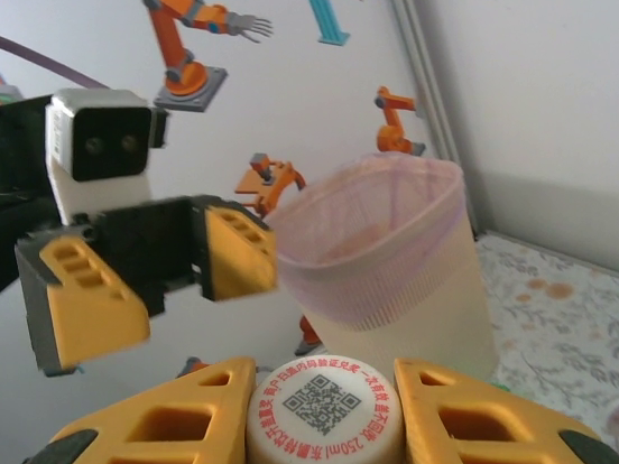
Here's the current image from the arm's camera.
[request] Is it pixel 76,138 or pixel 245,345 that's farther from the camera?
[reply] Pixel 245,345.
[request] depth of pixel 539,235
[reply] 865 millimeters.
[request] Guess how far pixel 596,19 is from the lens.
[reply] 544 millimeters.
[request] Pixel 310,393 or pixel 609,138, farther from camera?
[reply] Pixel 609,138.
